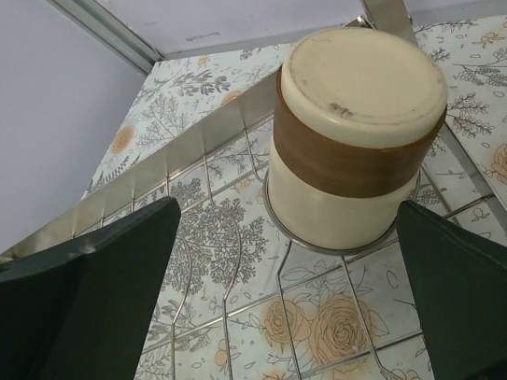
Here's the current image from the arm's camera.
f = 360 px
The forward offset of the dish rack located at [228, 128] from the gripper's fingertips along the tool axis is 11 cm.
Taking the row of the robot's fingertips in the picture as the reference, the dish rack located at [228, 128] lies above it.
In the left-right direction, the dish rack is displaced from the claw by 4 cm to the left.
